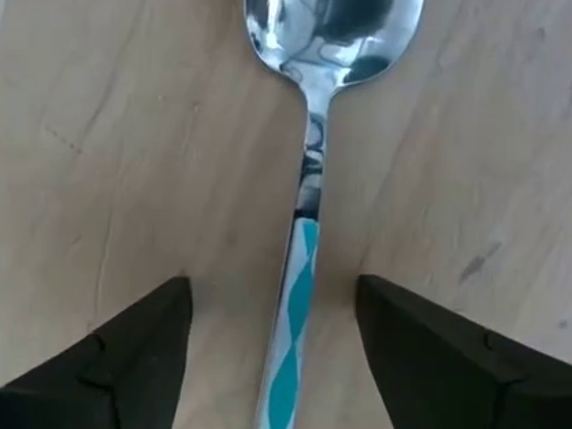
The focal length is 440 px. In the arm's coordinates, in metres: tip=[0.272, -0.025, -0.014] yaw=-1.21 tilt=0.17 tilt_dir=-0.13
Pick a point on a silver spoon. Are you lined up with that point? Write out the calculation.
Silver spoon: pixel (331, 10)
Going straight down, the gripper lands at: (268, 290)
Error right in the picture ≈ 0.010 m
Error up in the picture ≈ 0.064 m
Picture right, in the arm's axes = (cos(yaw), sin(yaw)) = (cos(-1.21), sin(-1.21)) = (0.353, -0.936)
Picture up, in the arm's axes = (-sin(yaw), cos(yaw)) = (0.936, 0.353)
Move = error right × picture right + error up × picture up = 0.010 × (0.353, -0.936) + 0.064 × (0.936, 0.353) = (0.063, 0.013) m
Goal = tip + move = (0.272, -0.025) + (0.063, 0.013) = (0.335, -0.012) m
Distance to move = √(0.063² + 0.013²) = 0.064 m
Lined up (within 0.02 m)? 0.064 ≥ 0.02, so no
